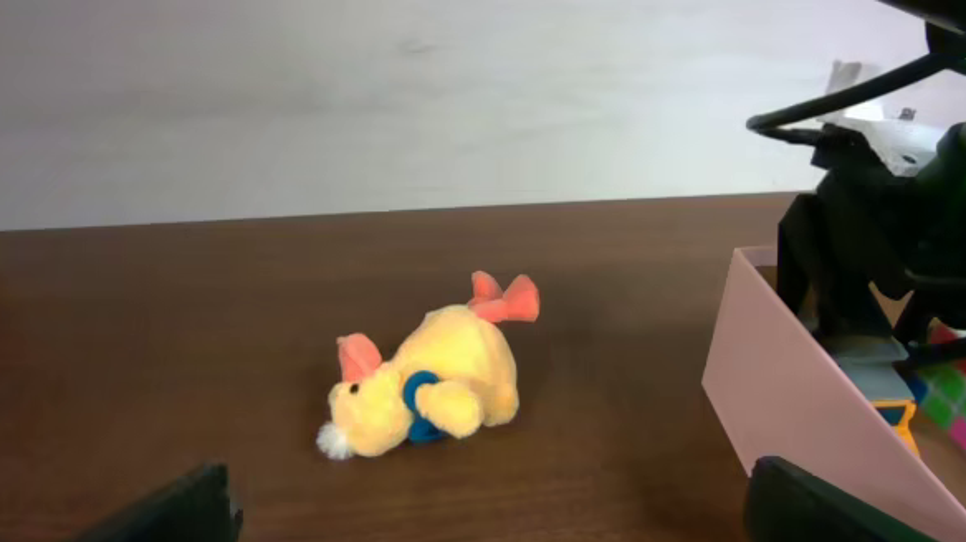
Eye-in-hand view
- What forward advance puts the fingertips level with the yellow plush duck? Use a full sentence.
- Ignoring sideways offset, the yellow plush duck is ahead of the fingertips along the approach axis by 6.8 inches.
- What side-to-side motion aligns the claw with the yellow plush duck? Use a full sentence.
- To be in line with the yellow plush duck, the fingertips should slide 1.7 inches to the left.
